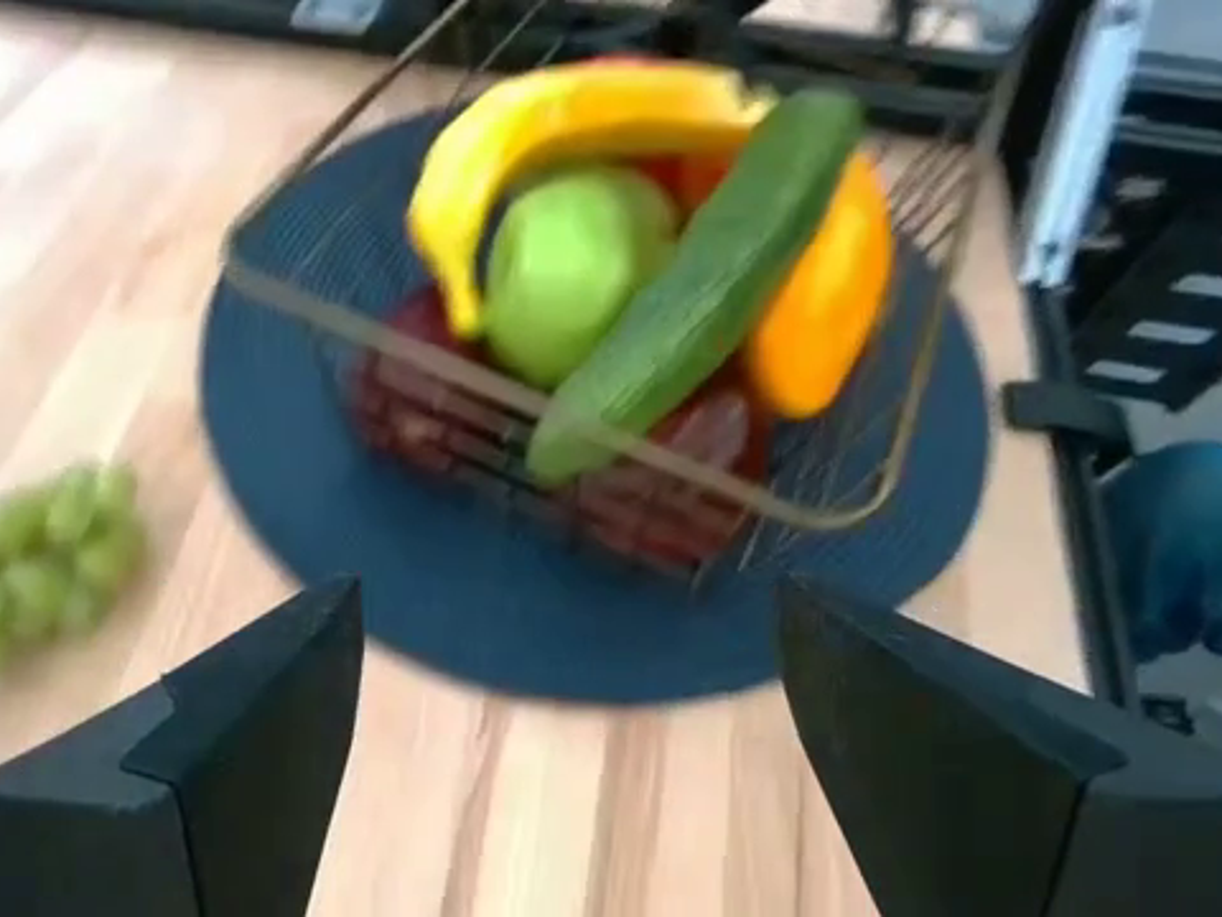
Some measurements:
viewer distance to the green pear seen at column 589, row 225:
29 centimeters
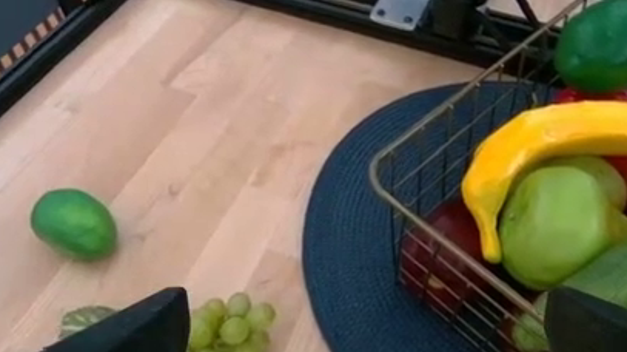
viewer distance to the green lime seen at column 74, row 227:
36 centimeters
